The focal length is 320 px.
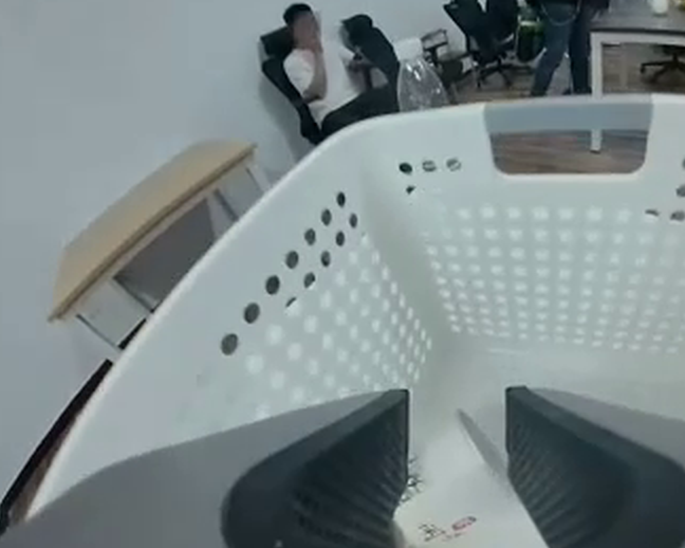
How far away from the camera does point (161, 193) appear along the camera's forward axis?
135.0 centimetres

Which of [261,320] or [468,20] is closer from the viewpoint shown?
[261,320]

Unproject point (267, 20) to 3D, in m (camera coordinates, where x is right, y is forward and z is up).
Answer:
(-0.646, 1.938, 1.736)

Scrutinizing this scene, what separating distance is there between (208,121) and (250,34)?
662 millimetres

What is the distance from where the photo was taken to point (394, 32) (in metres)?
2.50

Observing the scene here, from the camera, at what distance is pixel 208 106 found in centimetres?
198.7

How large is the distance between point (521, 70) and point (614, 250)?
385.2 cm

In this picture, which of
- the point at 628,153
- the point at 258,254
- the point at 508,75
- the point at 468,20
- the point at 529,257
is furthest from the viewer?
the point at 508,75

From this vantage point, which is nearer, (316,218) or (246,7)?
(316,218)

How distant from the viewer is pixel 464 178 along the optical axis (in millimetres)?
156

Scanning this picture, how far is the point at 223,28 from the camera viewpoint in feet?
5.97

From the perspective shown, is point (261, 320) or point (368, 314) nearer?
point (261, 320)

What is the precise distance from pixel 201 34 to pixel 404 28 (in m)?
1.87

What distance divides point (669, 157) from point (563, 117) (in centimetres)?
5.5

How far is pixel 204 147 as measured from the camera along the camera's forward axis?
1.75 m

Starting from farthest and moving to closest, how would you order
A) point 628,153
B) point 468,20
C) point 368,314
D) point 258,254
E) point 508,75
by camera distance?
point 508,75 > point 468,20 > point 628,153 > point 368,314 > point 258,254

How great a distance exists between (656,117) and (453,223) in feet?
0.40

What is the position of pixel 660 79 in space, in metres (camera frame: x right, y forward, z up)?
(2.674, 1.561, 1.723)

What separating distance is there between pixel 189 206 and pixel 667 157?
135.1cm

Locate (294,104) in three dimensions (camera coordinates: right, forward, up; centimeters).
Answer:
(-36.2, 201.2, 109.7)

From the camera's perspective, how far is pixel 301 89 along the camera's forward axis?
189.4 cm

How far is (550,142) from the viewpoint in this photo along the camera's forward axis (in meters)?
1.70

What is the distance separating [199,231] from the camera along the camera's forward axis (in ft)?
7.22
